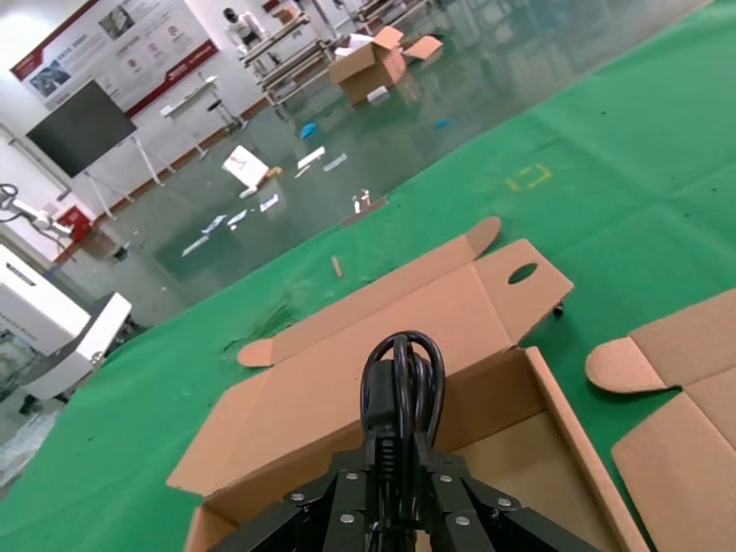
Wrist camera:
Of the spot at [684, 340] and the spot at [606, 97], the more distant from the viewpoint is the spot at [606, 97].
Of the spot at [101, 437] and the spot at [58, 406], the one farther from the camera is the spot at [58, 406].
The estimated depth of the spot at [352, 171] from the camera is 3.071 m.
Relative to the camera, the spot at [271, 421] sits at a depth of 0.346 m.
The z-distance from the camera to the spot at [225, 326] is 0.603 m.
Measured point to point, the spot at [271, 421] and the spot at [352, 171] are 2.851 m apart.
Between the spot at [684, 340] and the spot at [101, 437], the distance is 0.630 m.
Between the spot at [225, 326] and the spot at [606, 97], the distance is 0.540 m.
